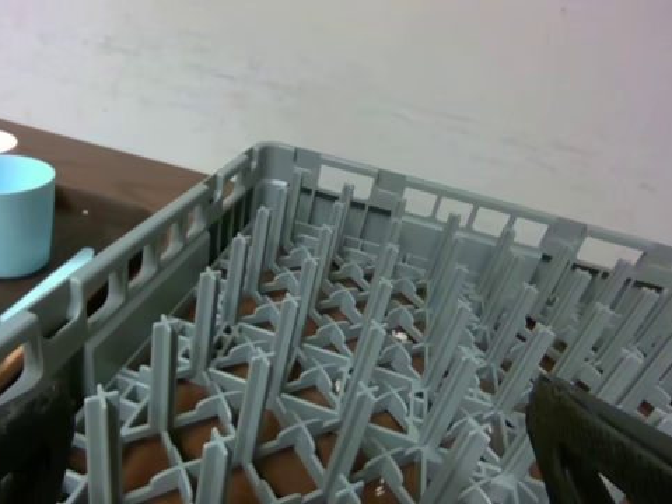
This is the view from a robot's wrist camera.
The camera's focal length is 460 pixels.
Prompt: Checking: how far is the surface at (193, 352) from my camera right now, in inches?
Response: 12

Prompt: Estimate how far from the lens the grey rack @ (415, 349) is. Answer in inches.
Response: 15

Prompt: I need to know if the surface at (143, 440) is closer than 21 inches to the camera.
Response: yes

Prompt: please estimate depth for the surface at (149, 340)
Answer in inches.
Response: 12

Prompt: Is the separation between the surface at (181, 242) and the camera under 8 inches?
Response: no

Prompt: How much distance separates the camera from the surface at (136, 223), in inches?
Response: 19

Prompt: What's the spatial distance between the grey rack @ (415, 349) and the surface at (149, 340), in inches?
Response: 8

